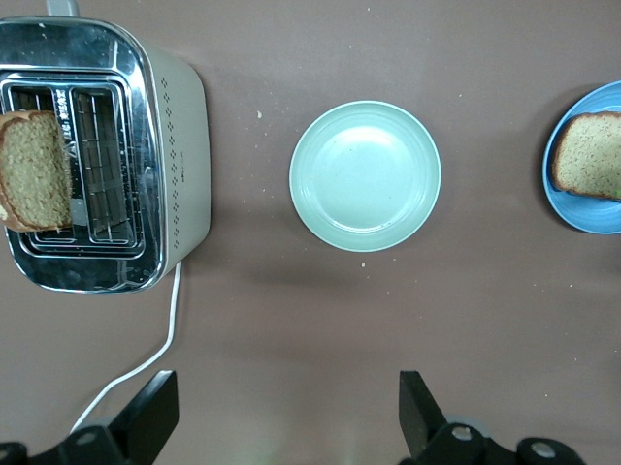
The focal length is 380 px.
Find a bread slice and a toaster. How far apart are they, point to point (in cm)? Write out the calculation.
Bread slice: at (35, 181), depth: about 32.8 cm
Toaster: at (128, 104), depth: about 32.3 cm
Offset across the image: about 10.8 cm
Depth offset = 32.8 - 32.3 = 0.5 cm
Distance = sqrt(offset across the image^2 + depth offset^2) = sqrt(10.8^2 + 0.5^2) = 10.8 cm
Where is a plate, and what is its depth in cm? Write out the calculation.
Location: (365, 170)
Edge pixels: (289, 176), (440, 176)
Size in pixels = 440 - 289 = 151 px
Physical size: about 19.8 cm
Depth = focal length * physical size / size in pixels = 380 * 19.8 / 151 = 49.8 cm
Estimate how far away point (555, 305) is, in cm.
56.5
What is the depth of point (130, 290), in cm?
37.0
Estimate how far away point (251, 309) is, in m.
0.571
